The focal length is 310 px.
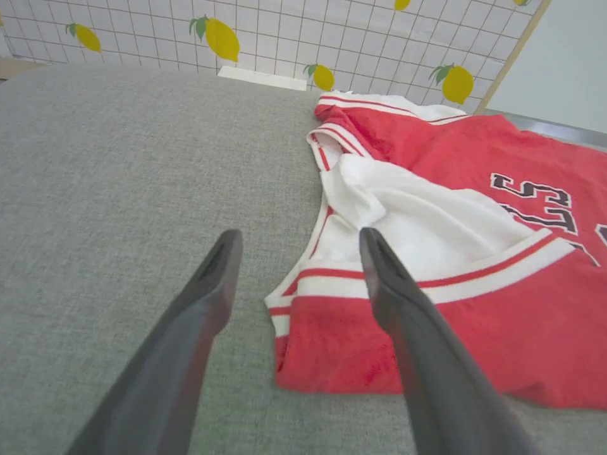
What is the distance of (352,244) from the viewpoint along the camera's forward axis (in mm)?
168

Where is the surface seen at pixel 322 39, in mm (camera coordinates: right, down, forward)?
(44, -442, 704)

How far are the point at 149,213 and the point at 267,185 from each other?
0.243ft

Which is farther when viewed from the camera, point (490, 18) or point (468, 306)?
point (490, 18)

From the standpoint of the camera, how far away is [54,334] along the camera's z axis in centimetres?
12.6

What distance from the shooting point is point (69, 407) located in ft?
0.367

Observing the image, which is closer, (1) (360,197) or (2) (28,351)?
(2) (28,351)

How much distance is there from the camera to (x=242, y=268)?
16.1 cm

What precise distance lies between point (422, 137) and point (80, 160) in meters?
0.261

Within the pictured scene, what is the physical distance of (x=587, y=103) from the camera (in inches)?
38.00

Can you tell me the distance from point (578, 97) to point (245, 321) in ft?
4.199

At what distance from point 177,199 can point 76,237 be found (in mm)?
57

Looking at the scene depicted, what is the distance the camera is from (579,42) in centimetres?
82.9

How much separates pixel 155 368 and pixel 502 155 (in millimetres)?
308

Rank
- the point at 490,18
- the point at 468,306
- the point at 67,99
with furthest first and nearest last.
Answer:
the point at 490,18
the point at 67,99
the point at 468,306

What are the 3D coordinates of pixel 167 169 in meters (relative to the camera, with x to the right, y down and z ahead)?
(-0.090, -0.039, 0.199)

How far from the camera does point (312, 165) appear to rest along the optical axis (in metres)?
0.222

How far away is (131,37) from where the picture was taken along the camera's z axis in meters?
0.714

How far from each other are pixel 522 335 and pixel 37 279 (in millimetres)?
232

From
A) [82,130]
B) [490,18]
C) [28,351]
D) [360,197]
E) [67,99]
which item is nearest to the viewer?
[28,351]

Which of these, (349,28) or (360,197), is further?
(349,28)

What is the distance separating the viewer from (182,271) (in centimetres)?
15.4

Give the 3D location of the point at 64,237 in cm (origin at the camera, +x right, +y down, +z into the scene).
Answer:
(-12.7, 0.6, 15.5)
